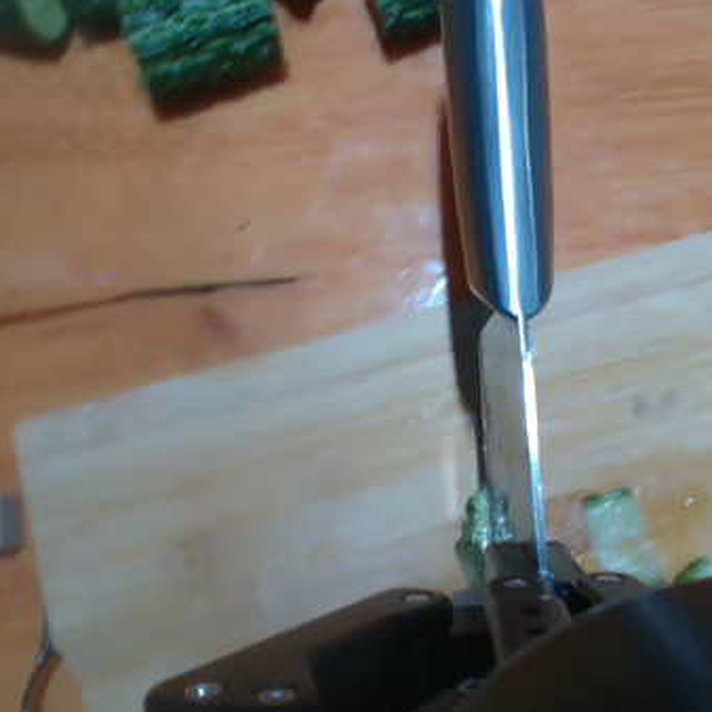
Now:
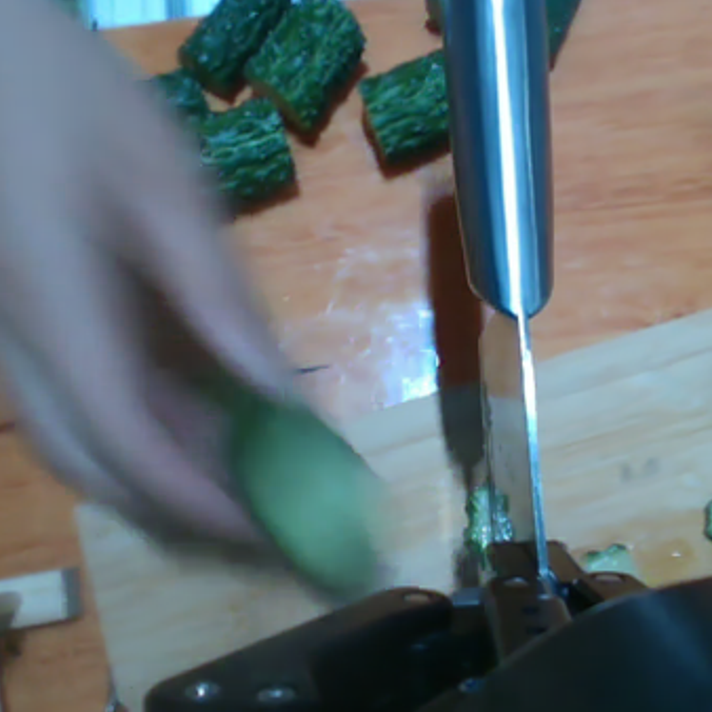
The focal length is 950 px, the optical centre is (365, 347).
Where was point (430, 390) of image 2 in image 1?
[429, 304]
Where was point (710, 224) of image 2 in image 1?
out of view
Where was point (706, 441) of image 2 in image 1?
out of view
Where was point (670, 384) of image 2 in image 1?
[702, 307]
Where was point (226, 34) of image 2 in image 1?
out of view
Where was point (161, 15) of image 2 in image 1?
out of view
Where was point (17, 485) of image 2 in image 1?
out of view
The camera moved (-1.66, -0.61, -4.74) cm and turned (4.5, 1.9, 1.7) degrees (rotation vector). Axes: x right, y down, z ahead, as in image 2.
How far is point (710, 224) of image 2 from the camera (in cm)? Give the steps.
In image 1: out of view, so can't triangulate
Depth ≈ 40.2 cm
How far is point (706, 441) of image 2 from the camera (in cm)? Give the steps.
In image 1: out of view, so can't triangulate
Depth ≈ 36.8 cm
